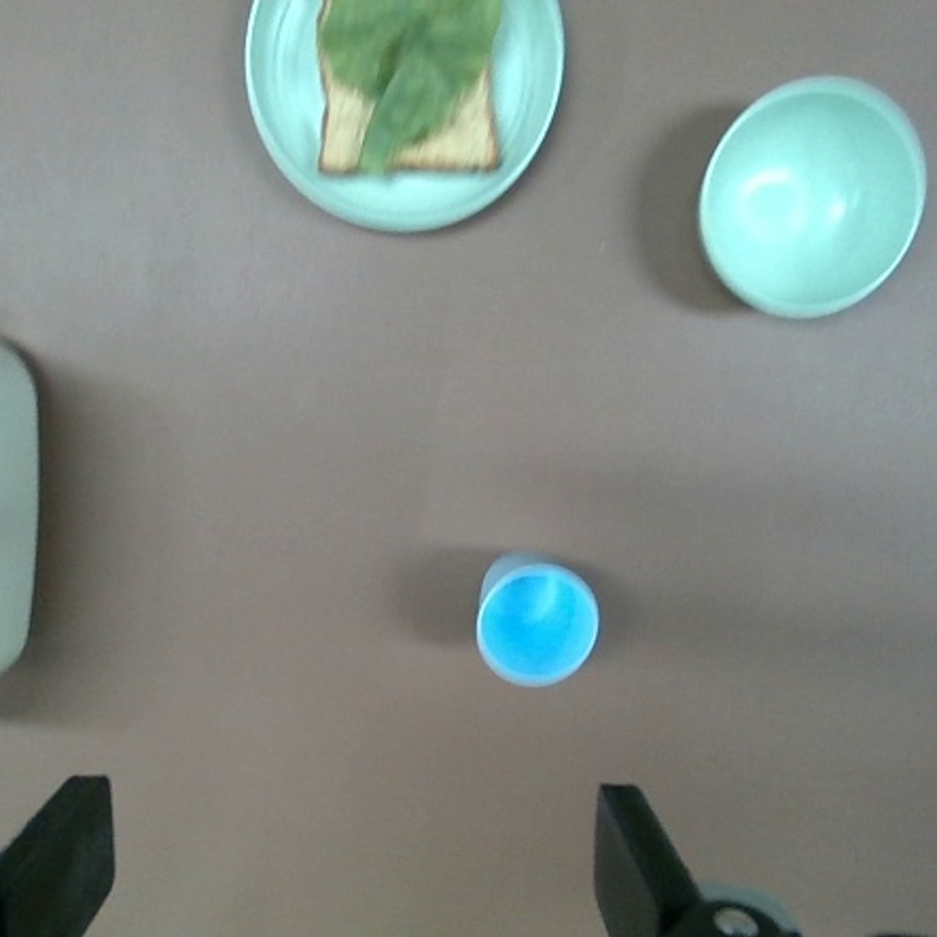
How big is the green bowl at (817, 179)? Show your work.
Actual size ~ 13.4 cm
Edges: (738, 121), (889, 272)
Size in pixels = sqrt((889 - 738)**2 + (272 - 121)**2) = 214 px
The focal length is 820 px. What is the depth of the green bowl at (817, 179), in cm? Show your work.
Depth = focal length * actual size / size in pixels = 820 * 13.4 / 214 = 51.3 cm
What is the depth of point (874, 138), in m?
0.504
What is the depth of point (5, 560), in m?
0.541
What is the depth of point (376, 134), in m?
0.512
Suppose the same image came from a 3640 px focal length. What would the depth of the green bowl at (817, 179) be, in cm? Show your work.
Depth = focal length * actual size / size in pixels = 3640 * 13.4 / 214 = 227.9 cm
